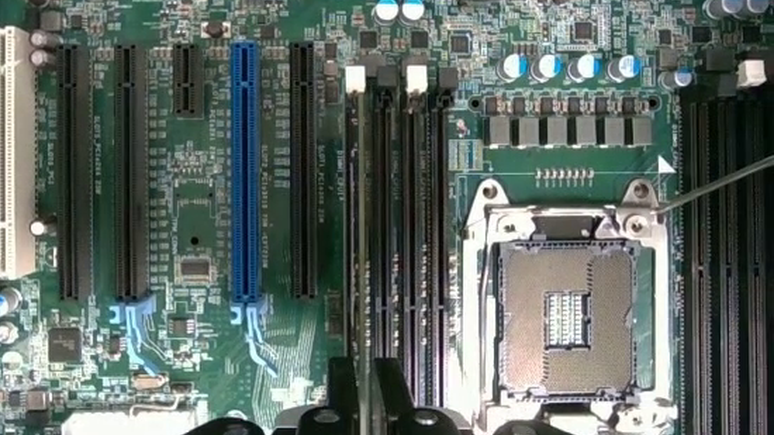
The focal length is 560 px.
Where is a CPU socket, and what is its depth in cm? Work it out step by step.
Location: (566, 310)
Edges: (462, 309), (670, 309)
Span in the image = 670 - 462 = 208 px
True span: about 7.8 cm
Depth = focal length * true span / span in the image = 560 * 7.8 / 208 = 21.0 cm
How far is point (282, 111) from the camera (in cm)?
20.3
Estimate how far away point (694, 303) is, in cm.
20.2
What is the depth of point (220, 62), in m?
0.203
